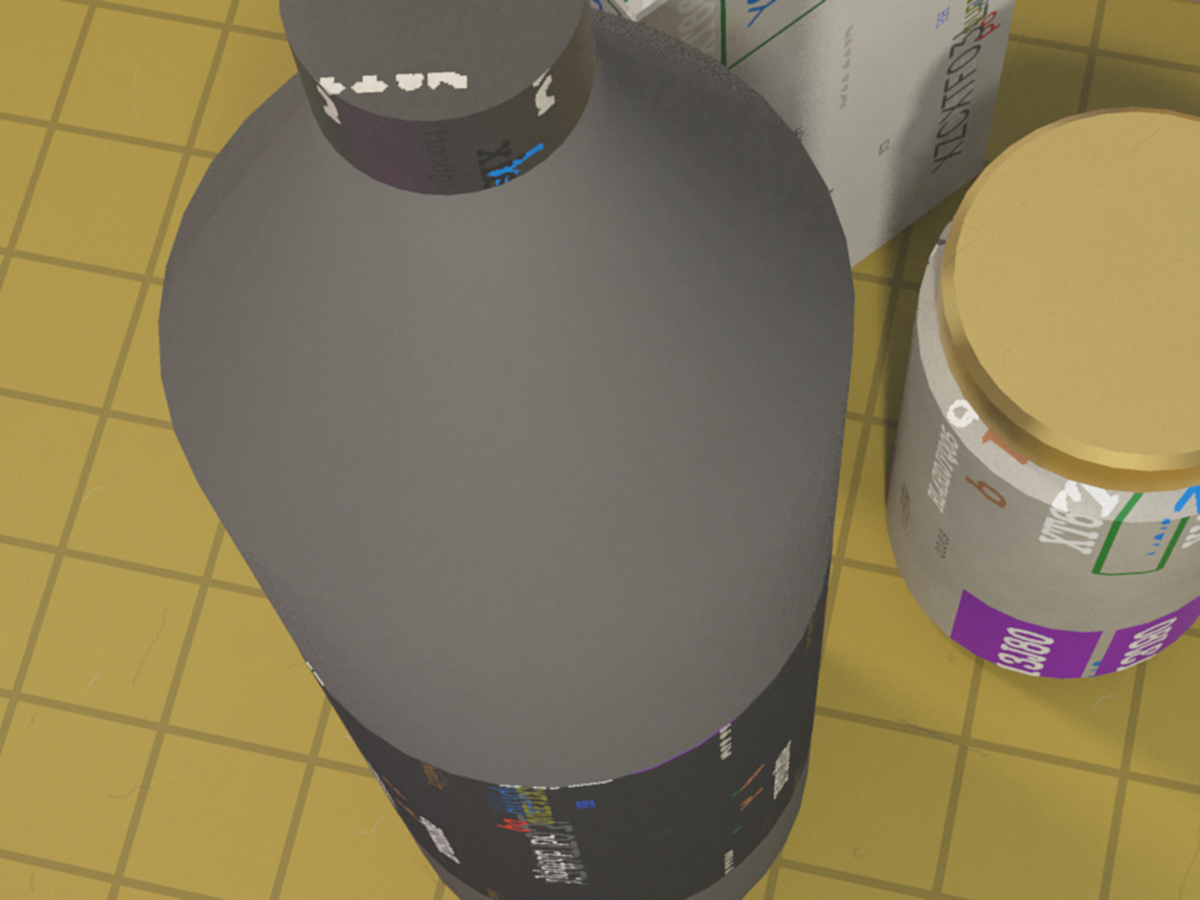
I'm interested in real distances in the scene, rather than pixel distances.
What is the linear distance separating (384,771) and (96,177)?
0.23 m

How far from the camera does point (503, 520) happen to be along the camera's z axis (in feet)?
0.94

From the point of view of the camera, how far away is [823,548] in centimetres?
35.8

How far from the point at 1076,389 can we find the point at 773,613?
100mm

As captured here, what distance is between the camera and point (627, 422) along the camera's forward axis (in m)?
0.28

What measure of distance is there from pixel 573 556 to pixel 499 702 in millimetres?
42

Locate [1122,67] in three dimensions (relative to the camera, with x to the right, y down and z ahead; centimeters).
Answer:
(12.1, -8.9, 58.3)

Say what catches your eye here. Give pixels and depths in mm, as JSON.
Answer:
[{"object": "bottle", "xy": [530, 430], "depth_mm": 279}]

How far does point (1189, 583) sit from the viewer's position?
47.7 centimetres

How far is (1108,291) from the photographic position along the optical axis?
1.394 feet

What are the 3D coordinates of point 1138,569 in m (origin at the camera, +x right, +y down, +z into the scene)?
(0.098, 0.022, 0.457)

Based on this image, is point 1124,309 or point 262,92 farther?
point 262,92

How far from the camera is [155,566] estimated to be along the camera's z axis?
0.55 metres

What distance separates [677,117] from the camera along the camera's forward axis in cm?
28.1

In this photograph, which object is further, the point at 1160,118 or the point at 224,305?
the point at 1160,118

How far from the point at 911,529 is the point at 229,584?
15.1cm

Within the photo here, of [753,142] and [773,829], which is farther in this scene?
[773,829]

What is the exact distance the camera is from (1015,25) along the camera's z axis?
1.930ft
